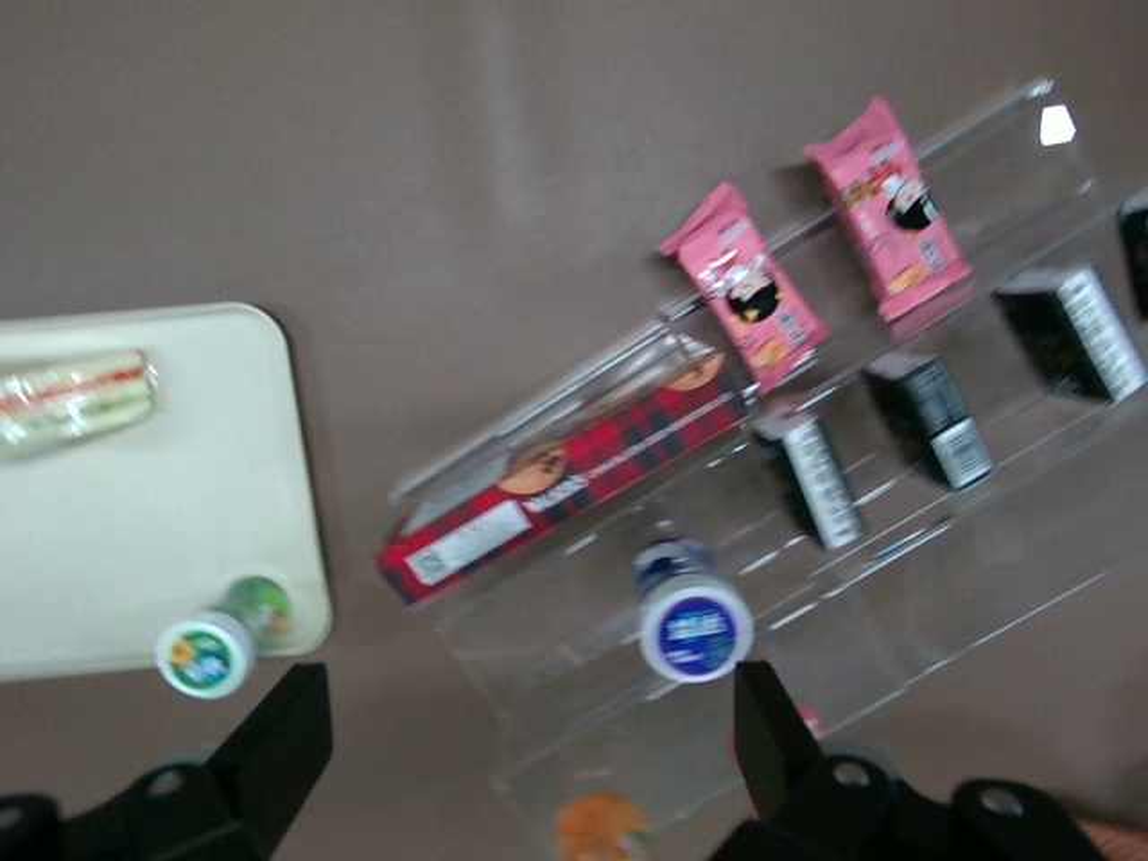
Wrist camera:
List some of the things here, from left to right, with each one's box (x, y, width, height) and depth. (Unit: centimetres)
1. white tray: [0, 303, 330, 377]; 52.1 cm
2. red plaid cookie box: [377, 352, 369, 252]; 40.1 cm
3. clear acrylic display rack: [393, 79, 755, 759]; 52.7 cm
4. pink snack packet: [658, 183, 169, 212]; 42.3 cm
5. small black box: [752, 407, 113, 144]; 36.6 cm
6. pink snack packet: [805, 97, 165, 224]; 41.4 cm
7. small black box: [865, 350, 129, 140]; 36.1 cm
8. small black box: [992, 265, 154, 137]; 35.7 cm

